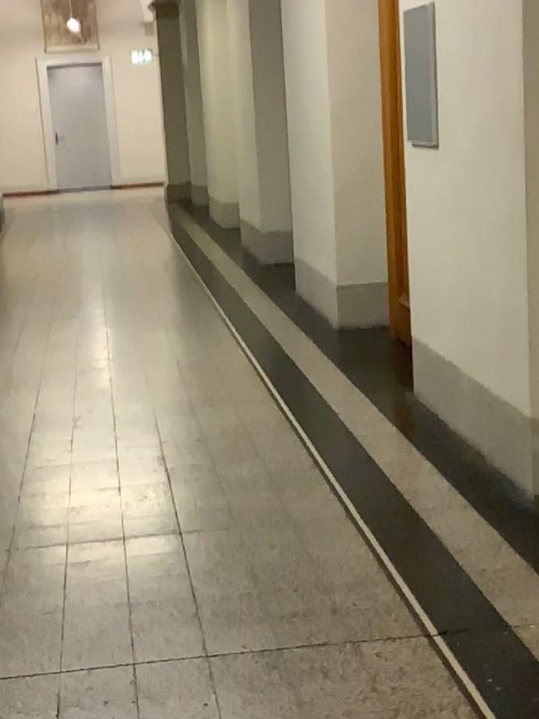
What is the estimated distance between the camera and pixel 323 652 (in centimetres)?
342

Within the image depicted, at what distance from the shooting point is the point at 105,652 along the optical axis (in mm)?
3483

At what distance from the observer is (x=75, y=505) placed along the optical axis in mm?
4735

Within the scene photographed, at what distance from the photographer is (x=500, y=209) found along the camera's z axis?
4.72 metres

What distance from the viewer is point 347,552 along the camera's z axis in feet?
13.6

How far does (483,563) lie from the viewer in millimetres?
3986
